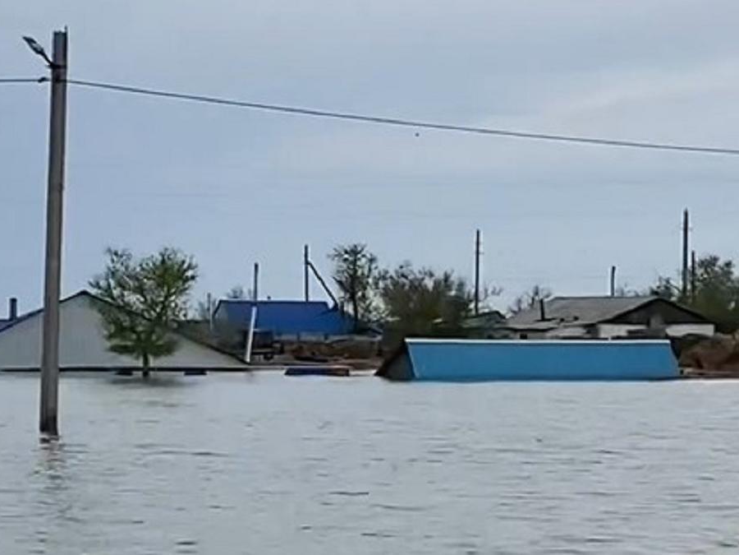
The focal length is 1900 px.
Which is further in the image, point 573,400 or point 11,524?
point 573,400

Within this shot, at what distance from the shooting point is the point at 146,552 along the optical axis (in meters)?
13.2

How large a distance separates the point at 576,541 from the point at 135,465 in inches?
313

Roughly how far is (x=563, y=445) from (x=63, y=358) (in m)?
54.0

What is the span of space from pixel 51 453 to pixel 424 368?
38.1 meters

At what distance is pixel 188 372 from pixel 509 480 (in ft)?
176

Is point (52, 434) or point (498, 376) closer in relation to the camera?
point (52, 434)

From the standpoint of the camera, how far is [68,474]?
19.6 metres

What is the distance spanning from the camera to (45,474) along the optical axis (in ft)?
64.3

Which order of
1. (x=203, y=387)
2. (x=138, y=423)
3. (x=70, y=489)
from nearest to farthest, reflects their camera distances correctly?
(x=70, y=489)
(x=138, y=423)
(x=203, y=387)

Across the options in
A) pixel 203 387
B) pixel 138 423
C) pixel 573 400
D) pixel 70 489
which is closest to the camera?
pixel 70 489

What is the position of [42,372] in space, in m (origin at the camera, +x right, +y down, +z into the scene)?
(-4.13, 1.20, 23.97)

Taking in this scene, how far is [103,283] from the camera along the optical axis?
247 ft

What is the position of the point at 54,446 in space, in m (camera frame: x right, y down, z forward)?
(-3.98, 2.13, 24.02)

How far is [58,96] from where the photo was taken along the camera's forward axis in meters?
23.5

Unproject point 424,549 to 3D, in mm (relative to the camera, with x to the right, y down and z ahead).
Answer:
(394, 1933, 13506)

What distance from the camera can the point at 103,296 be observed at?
74.8 meters

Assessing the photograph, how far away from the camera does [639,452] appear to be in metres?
23.8

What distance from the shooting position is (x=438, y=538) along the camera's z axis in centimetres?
1411

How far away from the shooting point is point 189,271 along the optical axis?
75.4 meters

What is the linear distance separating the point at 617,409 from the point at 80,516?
2281 centimetres

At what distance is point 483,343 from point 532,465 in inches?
1680
